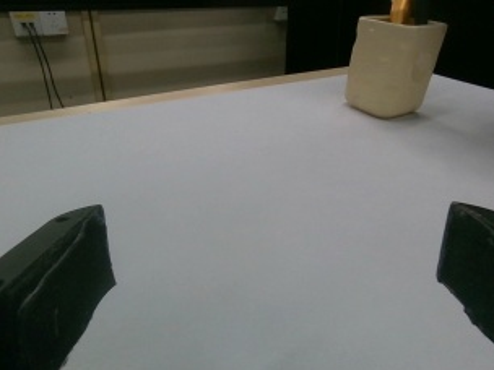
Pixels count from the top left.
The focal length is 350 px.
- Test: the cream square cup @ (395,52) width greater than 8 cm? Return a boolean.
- true
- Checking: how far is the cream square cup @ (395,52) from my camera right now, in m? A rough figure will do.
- 0.40 m
